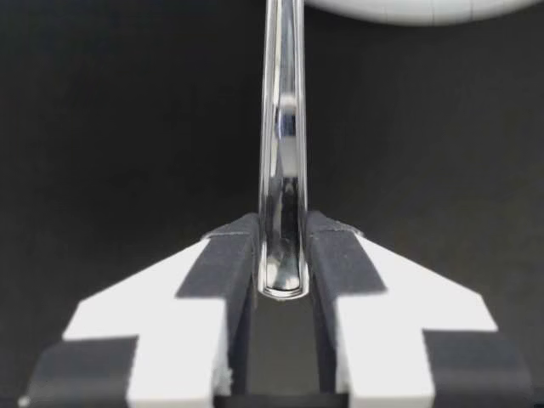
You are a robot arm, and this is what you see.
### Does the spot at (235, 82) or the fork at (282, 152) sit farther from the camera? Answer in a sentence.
The spot at (235, 82) is the more distant one.

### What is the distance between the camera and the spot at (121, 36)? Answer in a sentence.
It's 17.5 cm away.

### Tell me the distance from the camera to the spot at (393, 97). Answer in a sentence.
I'd estimate 19.8 cm.

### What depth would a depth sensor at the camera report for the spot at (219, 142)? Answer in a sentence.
It's about 19.0 cm away.

